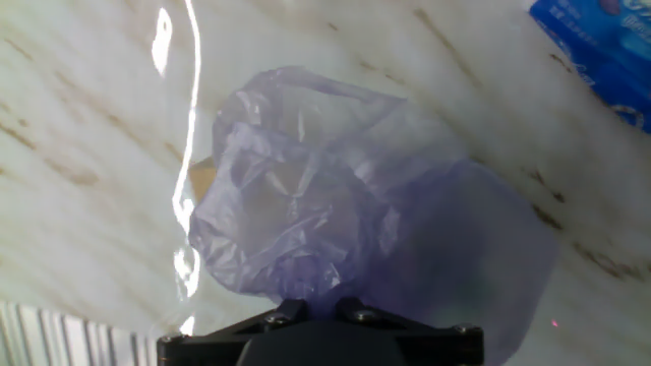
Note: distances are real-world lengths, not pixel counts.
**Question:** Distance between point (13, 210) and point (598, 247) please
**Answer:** Looks like 71.5 centimeters.

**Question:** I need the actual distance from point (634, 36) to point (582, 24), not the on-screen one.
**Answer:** I get 4.2 centimeters.

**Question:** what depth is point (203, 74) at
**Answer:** Looks like 49.1 centimeters.

